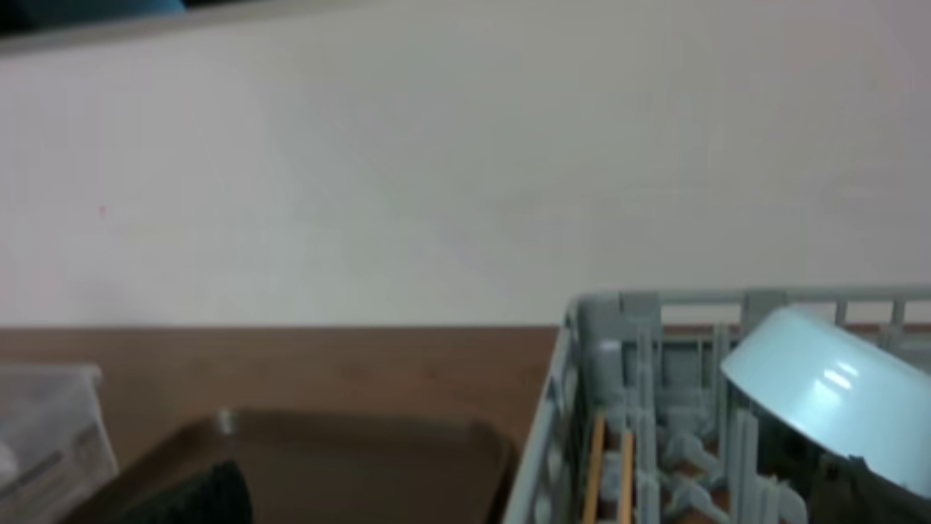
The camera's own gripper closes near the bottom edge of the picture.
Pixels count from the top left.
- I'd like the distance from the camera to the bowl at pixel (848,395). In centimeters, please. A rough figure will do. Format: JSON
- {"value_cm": 26}
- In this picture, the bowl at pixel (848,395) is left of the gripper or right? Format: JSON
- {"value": "right"}
